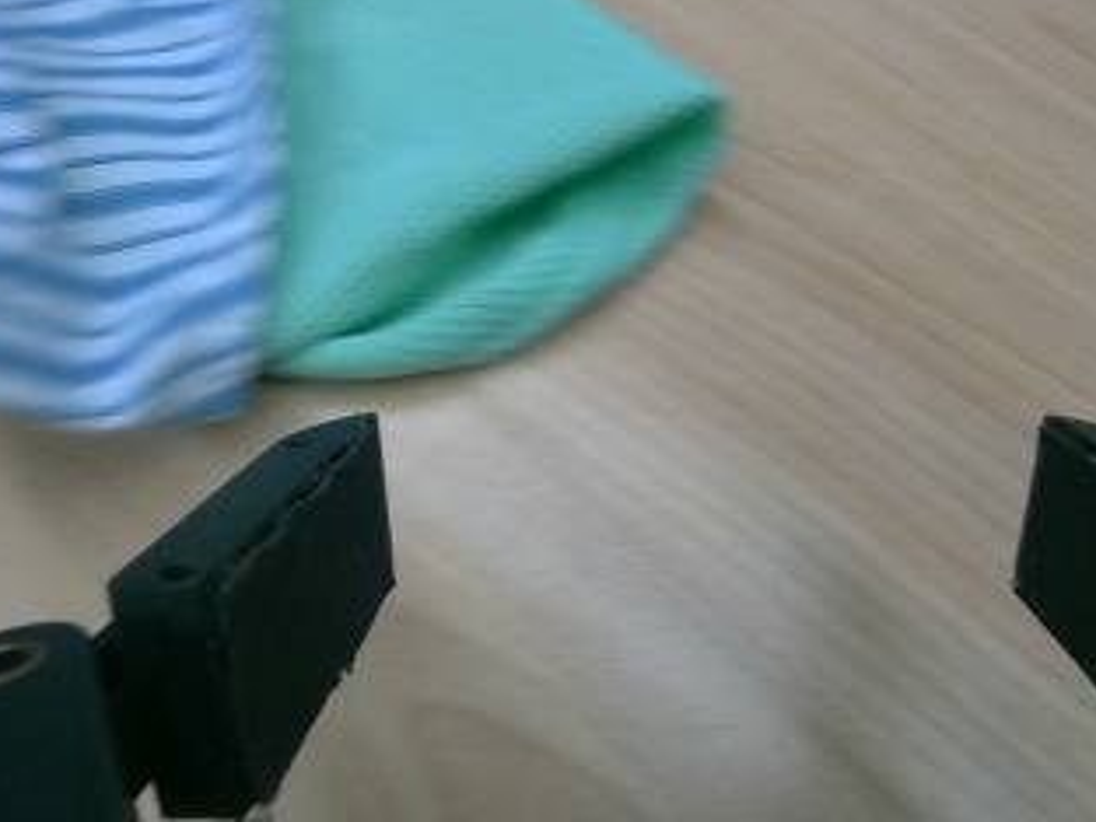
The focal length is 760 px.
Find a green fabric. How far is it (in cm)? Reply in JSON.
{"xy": [502, 134], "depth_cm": 14.3}
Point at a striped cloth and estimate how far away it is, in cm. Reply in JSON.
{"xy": [92, 134], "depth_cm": 13.8}
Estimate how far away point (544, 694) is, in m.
0.116
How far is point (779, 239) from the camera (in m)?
0.160
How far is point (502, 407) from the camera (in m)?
0.138
